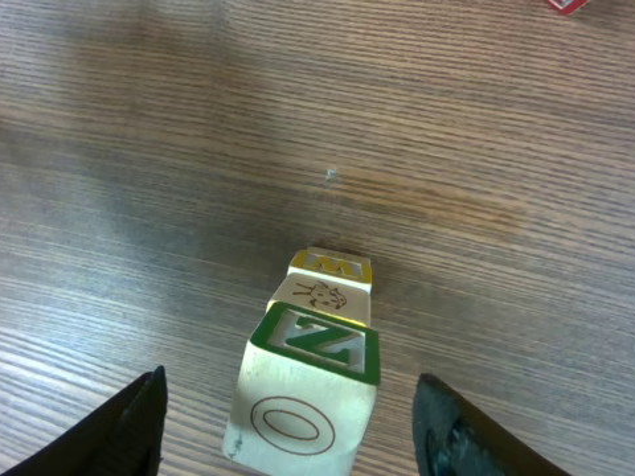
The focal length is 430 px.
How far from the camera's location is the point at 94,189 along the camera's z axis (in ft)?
0.717

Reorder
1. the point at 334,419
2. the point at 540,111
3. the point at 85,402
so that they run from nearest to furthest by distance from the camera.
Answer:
1. the point at 334,419
2. the point at 540,111
3. the point at 85,402

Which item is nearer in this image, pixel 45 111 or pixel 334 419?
pixel 334 419

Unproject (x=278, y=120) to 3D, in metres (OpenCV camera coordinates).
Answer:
(-0.019, -0.055, 0.201)

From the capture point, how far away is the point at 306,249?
0.193 metres

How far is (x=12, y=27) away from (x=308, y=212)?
0.590 feet

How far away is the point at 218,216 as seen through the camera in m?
0.213

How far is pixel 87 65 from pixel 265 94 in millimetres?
93

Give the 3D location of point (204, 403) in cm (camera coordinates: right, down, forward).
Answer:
(-6.3, 9.2, 23.4)

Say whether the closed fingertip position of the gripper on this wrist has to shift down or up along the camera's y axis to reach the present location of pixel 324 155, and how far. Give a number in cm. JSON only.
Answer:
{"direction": "up", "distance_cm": 7.3}

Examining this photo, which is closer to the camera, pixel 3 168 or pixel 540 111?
pixel 540 111

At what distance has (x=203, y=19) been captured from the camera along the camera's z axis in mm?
197

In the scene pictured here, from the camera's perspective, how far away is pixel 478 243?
201 mm

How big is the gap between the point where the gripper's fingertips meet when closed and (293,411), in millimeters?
4

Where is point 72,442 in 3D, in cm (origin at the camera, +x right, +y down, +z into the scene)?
(-3.6, 3.0, 6.1)

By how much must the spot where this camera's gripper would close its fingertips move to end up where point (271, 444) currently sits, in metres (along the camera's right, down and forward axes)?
(-0.004, 0.013, 0.004)

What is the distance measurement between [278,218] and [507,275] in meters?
0.110

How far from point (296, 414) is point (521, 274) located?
14.5cm

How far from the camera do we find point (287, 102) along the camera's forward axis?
7.84 inches

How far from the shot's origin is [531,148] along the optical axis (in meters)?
0.191

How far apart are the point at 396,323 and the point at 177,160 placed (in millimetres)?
135

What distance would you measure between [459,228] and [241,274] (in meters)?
0.108

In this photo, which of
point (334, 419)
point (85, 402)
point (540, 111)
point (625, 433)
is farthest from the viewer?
point (85, 402)

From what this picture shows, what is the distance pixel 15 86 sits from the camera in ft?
0.700

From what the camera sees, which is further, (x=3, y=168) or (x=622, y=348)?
(x=3, y=168)

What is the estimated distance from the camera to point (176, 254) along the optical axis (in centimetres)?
22.0

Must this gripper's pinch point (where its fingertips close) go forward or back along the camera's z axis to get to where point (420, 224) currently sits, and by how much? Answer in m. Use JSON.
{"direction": "forward", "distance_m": 0.108}
